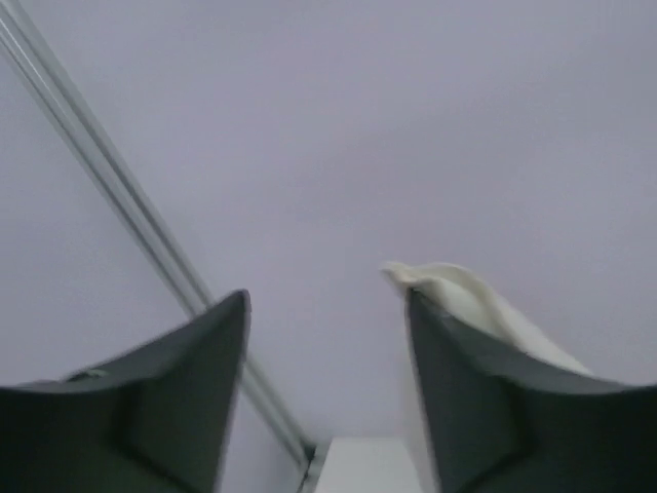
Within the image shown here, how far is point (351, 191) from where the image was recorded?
388mm

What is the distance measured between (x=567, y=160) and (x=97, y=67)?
0.450 meters

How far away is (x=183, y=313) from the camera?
19.68 inches

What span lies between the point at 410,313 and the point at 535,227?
10.05 inches

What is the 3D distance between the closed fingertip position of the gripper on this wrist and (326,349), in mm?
379

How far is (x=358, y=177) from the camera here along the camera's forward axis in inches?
14.88

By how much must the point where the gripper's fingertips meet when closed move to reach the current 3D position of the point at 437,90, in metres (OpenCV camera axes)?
(0.087, -0.146, 0.170)

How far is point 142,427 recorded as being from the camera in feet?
0.225

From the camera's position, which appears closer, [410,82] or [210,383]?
[210,383]

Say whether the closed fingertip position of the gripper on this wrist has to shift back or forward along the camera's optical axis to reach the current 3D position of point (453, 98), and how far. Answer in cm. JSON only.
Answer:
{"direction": "forward", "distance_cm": 16.9}

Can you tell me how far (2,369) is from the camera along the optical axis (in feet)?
1.089

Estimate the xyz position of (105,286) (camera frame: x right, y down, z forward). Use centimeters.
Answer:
(-23.8, 3.5, 42.1)

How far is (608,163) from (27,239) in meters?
0.500

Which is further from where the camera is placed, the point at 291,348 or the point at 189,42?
the point at 291,348

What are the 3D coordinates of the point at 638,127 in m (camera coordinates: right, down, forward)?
(0.223, -0.091, 0.290)

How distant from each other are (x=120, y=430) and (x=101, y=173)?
0.456 m

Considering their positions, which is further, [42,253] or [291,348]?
[291,348]

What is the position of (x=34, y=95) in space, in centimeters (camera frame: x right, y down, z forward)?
(-31.1, -16.5, 41.7)

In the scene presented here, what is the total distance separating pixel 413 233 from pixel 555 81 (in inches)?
6.64

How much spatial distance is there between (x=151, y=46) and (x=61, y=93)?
128 mm

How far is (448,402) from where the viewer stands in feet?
0.331

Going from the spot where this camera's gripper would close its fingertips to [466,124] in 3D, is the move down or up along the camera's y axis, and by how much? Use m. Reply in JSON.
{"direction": "up", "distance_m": 0.121}

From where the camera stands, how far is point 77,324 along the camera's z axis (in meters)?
0.390

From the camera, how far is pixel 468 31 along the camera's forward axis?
0.292 metres

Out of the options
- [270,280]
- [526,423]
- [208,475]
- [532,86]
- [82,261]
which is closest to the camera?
[526,423]

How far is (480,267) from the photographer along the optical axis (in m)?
0.387

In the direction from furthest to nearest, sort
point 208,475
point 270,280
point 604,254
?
point 270,280 > point 604,254 > point 208,475
